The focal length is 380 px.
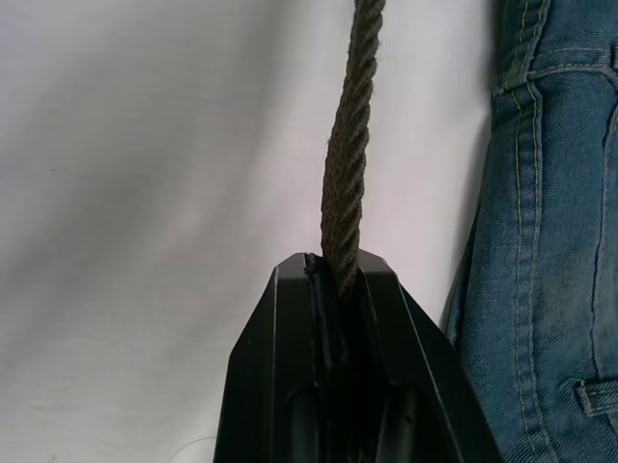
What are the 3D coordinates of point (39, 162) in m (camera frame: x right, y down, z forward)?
(-0.091, -0.021, 0.128)

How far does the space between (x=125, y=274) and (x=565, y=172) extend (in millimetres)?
201

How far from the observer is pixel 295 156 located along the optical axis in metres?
0.155

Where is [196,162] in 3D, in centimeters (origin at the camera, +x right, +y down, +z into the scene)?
(-4.1, -2.4, 14.3)

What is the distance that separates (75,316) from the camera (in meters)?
0.128

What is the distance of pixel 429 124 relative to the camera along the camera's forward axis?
7.04 inches

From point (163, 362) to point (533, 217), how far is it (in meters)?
0.176

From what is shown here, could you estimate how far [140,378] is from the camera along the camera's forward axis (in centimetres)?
13.2

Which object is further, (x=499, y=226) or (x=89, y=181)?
(x=499, y=226)

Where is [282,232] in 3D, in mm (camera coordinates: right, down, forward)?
(-9, 3, 151)

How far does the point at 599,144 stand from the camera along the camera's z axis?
0.616ft

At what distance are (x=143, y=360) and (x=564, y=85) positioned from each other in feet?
0.740

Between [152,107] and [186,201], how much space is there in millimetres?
37

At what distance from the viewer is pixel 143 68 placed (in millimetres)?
139

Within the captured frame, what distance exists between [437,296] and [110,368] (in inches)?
5.59

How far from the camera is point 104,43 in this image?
0.136 m

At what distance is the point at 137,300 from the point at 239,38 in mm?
108

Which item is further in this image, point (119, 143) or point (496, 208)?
point (496, 208)

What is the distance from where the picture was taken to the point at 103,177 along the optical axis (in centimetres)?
13.4

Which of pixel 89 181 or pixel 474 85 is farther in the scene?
pixel 474 85

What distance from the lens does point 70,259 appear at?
5.07 inches
